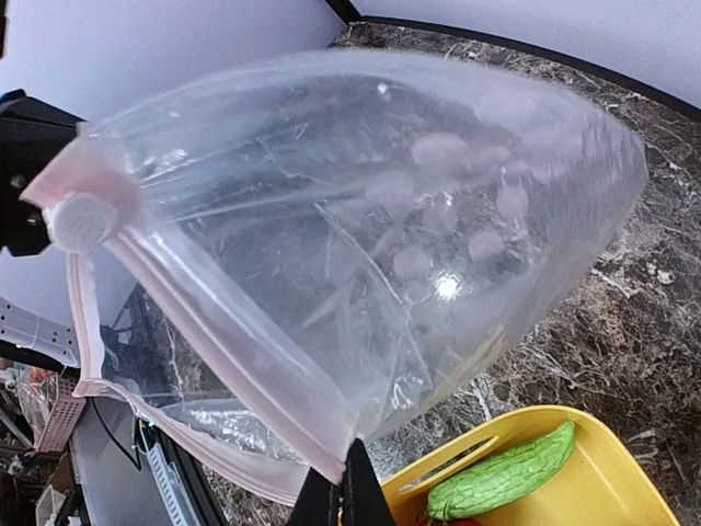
(1) Work out how far the spot at (519, 439) is from the camera's viewpoint. (in m)
Solution: 0.236 m
(2) For this image, determine the depth of the spot at (83, 411). (in m)
Solution: 0.746 m
(3) What is the distance between the camera and the spot at (513, 441) (m)?
Solution: 0.235 m
(4) The spot at (586, 70) — depth (m)?
Solution: 0.325 m
(5) Depth to the spot at (47, 273), please. (in m)
Solution: 0.588 m
